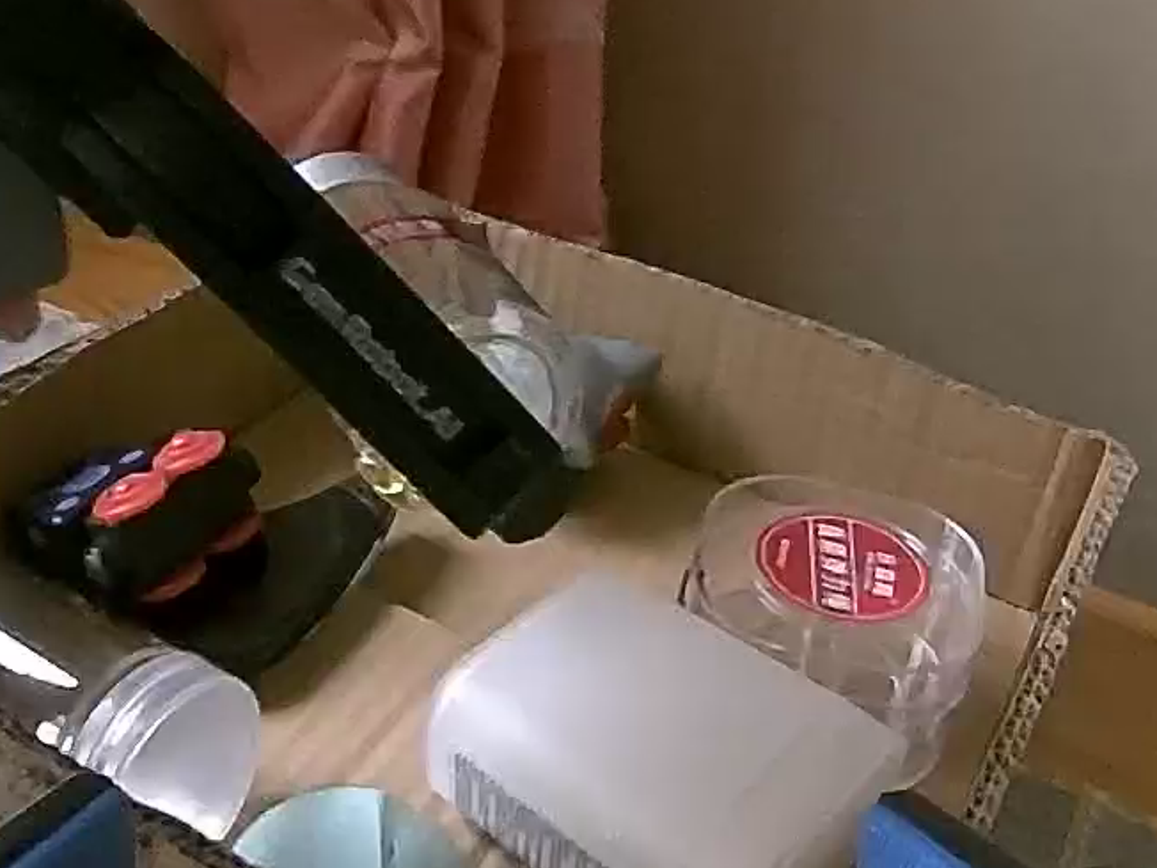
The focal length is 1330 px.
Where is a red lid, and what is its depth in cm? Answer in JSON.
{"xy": [838, 590], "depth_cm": 31.0}
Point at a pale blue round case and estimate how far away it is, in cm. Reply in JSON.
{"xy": [368, 867], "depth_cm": 24.9}
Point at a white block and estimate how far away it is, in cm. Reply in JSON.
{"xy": [653, 771], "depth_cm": 25.5}
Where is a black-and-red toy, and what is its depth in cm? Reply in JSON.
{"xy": [153, 522], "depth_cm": 31.2}
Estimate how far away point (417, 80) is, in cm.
70.0
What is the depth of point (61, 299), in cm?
50.5
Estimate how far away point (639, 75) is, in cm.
96.9
